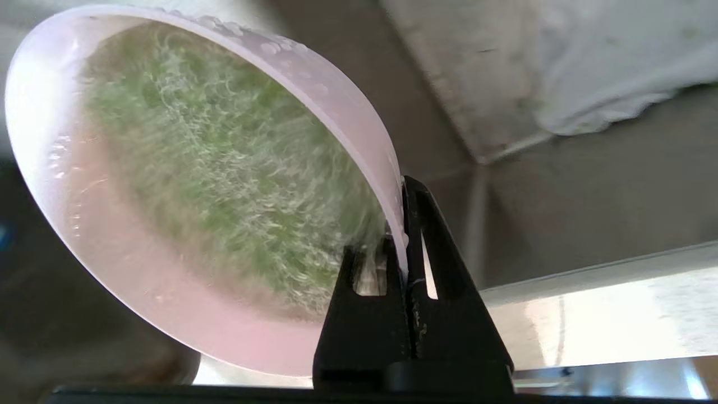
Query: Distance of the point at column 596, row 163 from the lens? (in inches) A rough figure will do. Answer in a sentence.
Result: From the viewpoint of this photo, the point at column 596, row 163 is 14 in away.
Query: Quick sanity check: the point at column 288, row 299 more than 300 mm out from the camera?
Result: no
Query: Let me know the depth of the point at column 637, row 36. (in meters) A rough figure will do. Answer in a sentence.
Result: Looking through the camera, the point at column 637, row 36 is about 0.36 m away.
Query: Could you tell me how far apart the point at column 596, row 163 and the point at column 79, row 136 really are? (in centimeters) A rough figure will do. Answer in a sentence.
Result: distance from the point at column 596, row 163 to the point at column 79, row 136 is roughly 40 cm
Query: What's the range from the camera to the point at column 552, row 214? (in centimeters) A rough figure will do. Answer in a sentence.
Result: The point at column 552, row 214 lies at roughly 34 cm from the camera.
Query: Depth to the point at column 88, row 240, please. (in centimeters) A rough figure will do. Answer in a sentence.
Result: From the lens, the point at column 88, row 240 is about 15 cm away.
